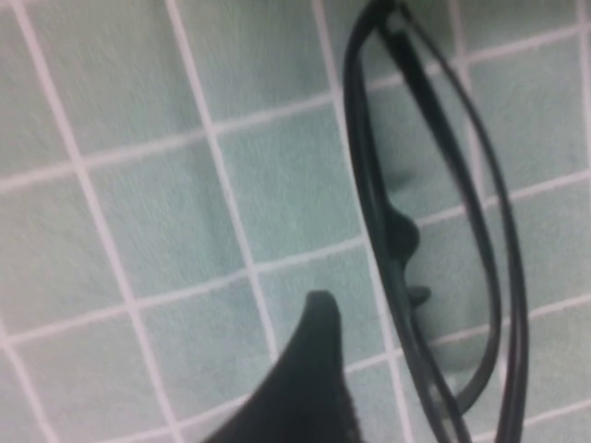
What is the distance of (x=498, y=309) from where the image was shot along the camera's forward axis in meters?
0.204

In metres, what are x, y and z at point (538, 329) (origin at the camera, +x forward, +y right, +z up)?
(0.210, 0.091, -0.036)

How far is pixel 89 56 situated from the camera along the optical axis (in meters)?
0.157

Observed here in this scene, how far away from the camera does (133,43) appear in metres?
0.158

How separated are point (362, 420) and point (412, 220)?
0.126m

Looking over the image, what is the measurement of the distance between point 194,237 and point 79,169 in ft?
0.128

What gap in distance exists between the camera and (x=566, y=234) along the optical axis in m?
0.200

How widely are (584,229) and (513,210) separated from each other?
29mm

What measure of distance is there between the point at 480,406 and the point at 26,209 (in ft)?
0.575

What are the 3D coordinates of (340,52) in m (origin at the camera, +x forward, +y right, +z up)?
(0.168, 0.014, 0.054)

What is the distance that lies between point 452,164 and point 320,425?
0.134 m

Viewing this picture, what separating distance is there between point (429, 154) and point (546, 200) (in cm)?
4.7

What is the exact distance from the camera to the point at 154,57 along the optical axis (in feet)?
0.525

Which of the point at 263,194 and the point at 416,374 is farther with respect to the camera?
the point at 416,374

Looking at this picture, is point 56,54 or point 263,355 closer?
point 56,54

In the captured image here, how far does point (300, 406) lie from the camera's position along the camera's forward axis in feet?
0.239

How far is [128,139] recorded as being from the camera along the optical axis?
165 mm

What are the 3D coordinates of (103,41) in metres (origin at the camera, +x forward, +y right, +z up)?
(0.157, -0.053, 0.053)

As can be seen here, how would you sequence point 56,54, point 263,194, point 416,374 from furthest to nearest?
1. point 416,374
2. point 263,194
3. point 56,54

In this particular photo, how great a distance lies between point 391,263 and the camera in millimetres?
191

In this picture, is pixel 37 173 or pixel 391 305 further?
pixel 391 305

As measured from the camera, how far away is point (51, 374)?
0.184 metres

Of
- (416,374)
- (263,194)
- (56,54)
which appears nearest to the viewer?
(56,54)
